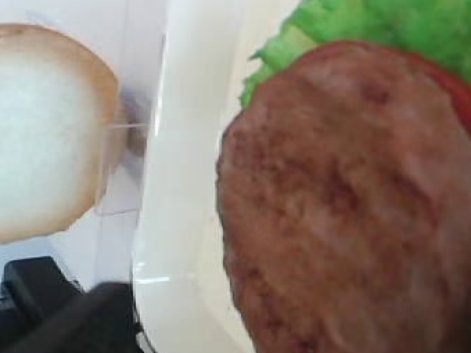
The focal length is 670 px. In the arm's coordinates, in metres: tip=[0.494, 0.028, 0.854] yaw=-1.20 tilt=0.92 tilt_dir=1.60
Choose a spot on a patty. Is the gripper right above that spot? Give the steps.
Patty: at (356, 277)
Where the gripper would land: (342, 316)
Error right in the image ≈ 0.002 m
Error up in the image ≈ 0.008 m
Image right, in the arm's axes = (cos(yaw), sin(yaw)) = (cos(-1.20), sin(-1.20)) = (0.362, -0.932)
Image up, in the arm's axes = (-sin(yaw), cos(yaw)) = (0.932, 0.362)
Move = error right × image right + error up × image up = 0.002 × (0.362, -0.932) + 0.008 × (0.932, 0.362) = (0.008, 0.001) m
Target = tip + move = (0.494, 0.028) + (0.008, 0.001) = (0.502, 0.029) m
Length of the move = √(0.008² + 0.001²) = 0.008 m
Lined up (within 0.02 m)? 0.008 < 0.02, so yes
